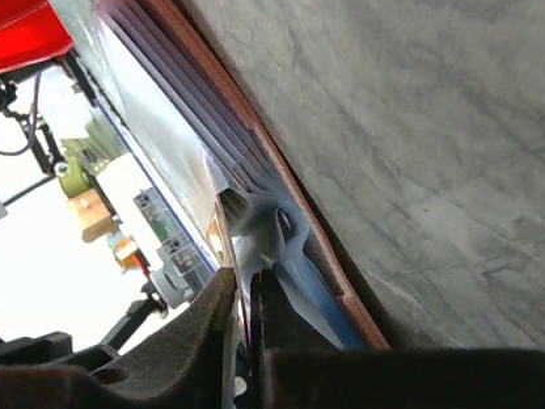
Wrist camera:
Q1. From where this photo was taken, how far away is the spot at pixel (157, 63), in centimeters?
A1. 12.4cm

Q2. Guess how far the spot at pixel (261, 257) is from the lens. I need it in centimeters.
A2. 13.9cm

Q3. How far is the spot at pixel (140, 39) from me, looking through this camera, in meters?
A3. 0.126m

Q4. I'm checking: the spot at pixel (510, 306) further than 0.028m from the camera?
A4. yep

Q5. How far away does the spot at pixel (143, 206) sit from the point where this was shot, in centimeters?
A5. 101.8cm

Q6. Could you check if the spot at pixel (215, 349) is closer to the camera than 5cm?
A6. nope

